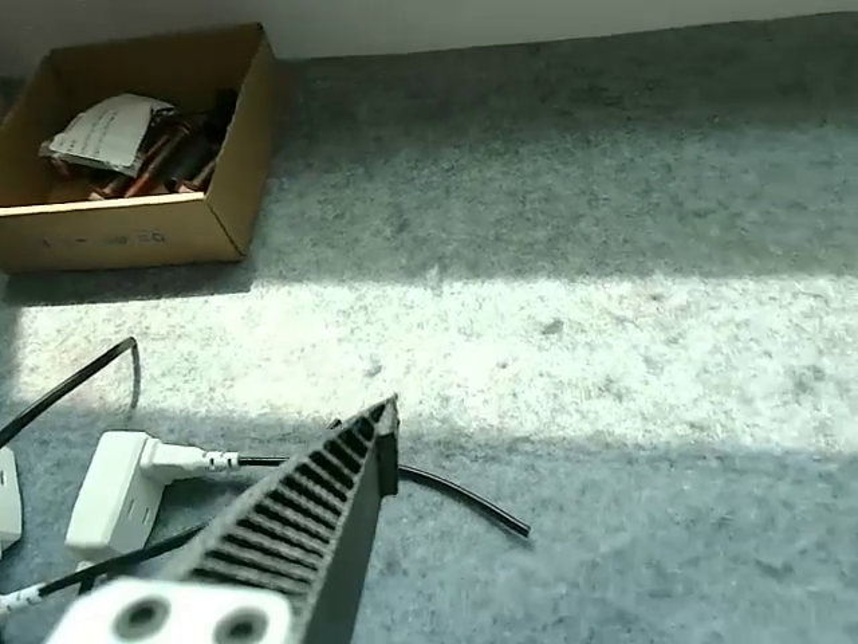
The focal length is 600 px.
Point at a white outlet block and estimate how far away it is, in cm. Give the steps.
Location: (101, 498)
Opposite edges: (82, 486), (155, 510)
Size in pixels = √((155 − 82)² + (510 − 486)²) = 77 px
Physical size ≈ 3.0 cm
Depth = focal length × physical size / size in pixels = 600 × 3.0 / 77 = 23.4 cm
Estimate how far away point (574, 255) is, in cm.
30.3
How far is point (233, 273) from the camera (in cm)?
33.1
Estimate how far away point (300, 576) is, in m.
0.08
